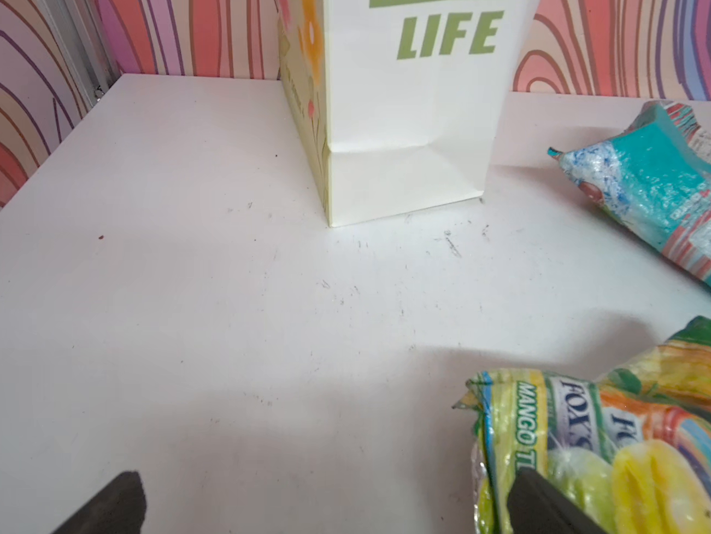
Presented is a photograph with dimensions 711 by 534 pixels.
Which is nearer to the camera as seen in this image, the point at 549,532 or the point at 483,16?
the point at 549,532

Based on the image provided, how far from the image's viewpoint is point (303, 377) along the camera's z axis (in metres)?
0.17

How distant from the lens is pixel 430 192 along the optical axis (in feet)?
0.85

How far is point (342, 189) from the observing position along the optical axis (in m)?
0.23

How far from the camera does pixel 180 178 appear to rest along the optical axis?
26.4cm

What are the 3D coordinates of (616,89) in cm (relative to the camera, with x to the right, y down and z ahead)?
(27.6, -17.7, 43.5)

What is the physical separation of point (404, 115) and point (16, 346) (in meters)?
0.23

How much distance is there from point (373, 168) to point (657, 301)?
176mm

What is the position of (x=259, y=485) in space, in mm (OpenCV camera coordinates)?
(-40, 84, 143)

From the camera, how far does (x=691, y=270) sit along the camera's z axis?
9.33 inches

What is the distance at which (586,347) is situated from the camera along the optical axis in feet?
0.66

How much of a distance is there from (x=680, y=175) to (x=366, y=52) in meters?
0.19

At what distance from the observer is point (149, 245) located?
0.718 feet

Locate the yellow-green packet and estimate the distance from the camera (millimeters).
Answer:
[643, 474], 119 millimeters

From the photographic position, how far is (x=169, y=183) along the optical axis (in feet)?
0.85

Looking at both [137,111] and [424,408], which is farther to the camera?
[137,111]

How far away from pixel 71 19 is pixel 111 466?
1.342 ft
